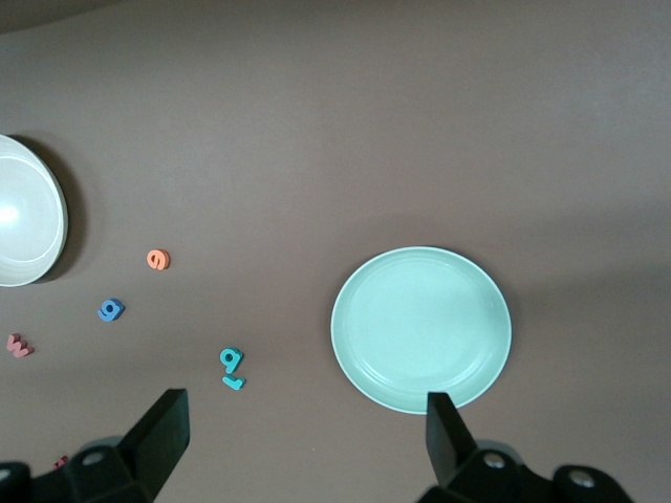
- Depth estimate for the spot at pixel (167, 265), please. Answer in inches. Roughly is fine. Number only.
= 20
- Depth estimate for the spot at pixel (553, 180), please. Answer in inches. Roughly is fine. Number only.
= 17
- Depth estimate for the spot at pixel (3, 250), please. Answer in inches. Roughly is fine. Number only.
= 22
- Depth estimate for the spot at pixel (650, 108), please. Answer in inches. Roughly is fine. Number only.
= 16
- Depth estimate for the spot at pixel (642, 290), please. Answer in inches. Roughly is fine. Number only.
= 17
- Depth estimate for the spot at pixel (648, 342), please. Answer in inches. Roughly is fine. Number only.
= 17
